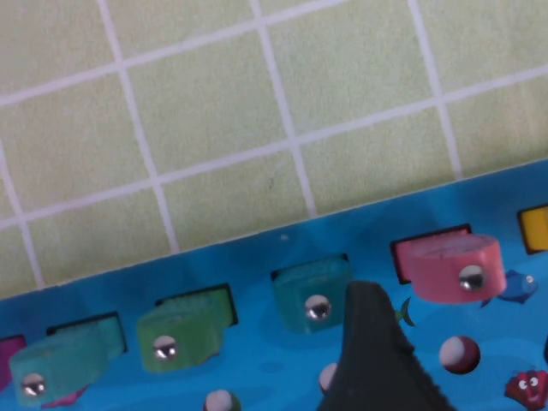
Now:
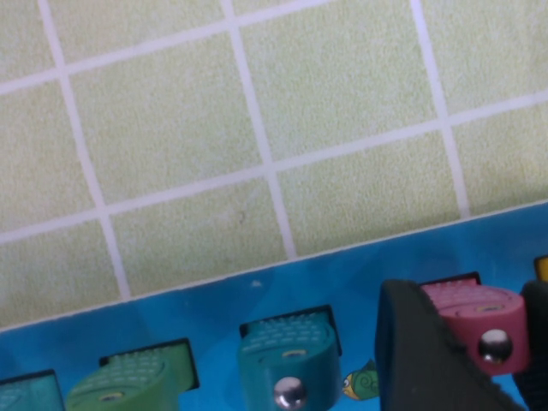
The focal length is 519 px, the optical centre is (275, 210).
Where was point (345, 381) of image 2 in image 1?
hidden
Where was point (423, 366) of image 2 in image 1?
on the gripper
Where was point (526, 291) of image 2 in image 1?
on the gripper
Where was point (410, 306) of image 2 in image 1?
on the gripper
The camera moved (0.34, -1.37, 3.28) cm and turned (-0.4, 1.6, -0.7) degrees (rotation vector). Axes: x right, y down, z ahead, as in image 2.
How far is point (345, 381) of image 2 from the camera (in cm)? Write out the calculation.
In image 1: hidden, so can't triangulate
Depth ≈ 13.8 cm
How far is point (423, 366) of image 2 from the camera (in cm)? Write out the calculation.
In image 1: it moves with the camera, so can't triangulate
Depth ≈ 7.6 cm
